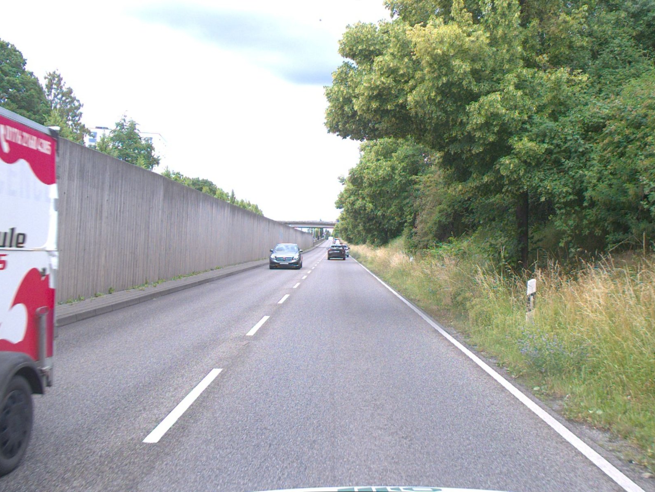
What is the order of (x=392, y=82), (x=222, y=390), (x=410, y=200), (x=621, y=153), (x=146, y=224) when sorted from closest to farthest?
(x=222, y=390)
(x=621, y=153)
(x=392, y=82)
(x=146, y=224)
(x=410, y=200)

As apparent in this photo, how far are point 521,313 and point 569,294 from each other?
1270 mm

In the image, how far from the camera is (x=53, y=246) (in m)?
5.50

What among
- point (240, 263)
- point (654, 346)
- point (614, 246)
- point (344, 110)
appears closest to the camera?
point (654, 346)

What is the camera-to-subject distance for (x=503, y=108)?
12.3 m

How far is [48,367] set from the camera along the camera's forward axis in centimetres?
485

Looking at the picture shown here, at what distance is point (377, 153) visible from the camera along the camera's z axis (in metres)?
35.4

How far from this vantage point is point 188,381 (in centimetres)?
742

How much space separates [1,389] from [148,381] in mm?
3207

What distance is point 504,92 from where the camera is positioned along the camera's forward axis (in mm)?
12845

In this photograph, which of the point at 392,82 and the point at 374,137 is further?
the point at 374,137

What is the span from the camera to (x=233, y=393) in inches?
270

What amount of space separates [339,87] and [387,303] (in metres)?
5.49

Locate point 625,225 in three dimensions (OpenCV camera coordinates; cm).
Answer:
(552, -35, 1201)

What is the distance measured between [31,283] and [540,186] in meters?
9.73

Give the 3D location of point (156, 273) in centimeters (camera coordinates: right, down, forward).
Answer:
(-533, 81, 2085)

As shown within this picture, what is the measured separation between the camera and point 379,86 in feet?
46.1

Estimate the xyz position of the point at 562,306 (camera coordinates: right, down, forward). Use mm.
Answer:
(3315, 818, 9189)

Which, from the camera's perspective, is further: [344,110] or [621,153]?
[344,110]

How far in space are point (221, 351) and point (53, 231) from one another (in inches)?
167

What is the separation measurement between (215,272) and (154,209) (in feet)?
32.0

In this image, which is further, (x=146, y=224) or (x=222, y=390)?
(x=146, y=224)

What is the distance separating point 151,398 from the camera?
6.61m
